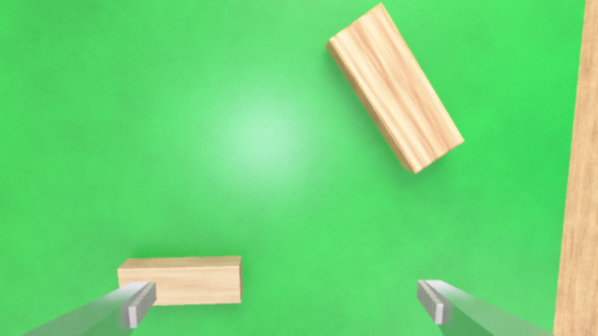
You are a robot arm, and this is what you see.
Q1. The surface at (193, 185) and the surface at (96, 243): distance?
A1. Best guess: 0.06 meters.

Q2. How far into the scene is the block at pixel (188, 278), counting from the camera?
A2. Close to 0.18 meters.

Q3. How far from the camera would you say the surface at (96, 243) is?
A3. The camera is 0.19 meters from the surface at (96, 243).

